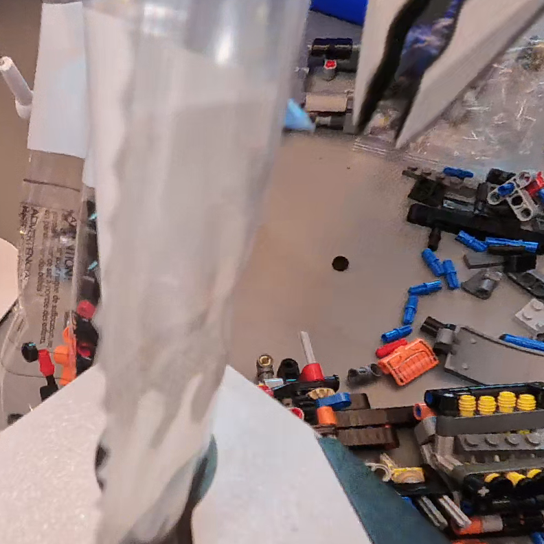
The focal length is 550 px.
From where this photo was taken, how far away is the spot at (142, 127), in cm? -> 6.4
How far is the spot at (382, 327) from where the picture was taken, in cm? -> 29.2
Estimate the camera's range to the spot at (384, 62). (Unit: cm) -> 26.1
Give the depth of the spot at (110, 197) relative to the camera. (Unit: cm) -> 6.6
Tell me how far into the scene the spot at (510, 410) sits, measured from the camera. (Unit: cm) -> 23.9
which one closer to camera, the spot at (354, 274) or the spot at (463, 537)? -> spot at (463, 537)
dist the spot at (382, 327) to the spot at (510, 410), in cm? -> 7.2
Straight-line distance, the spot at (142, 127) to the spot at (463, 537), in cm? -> 21.9
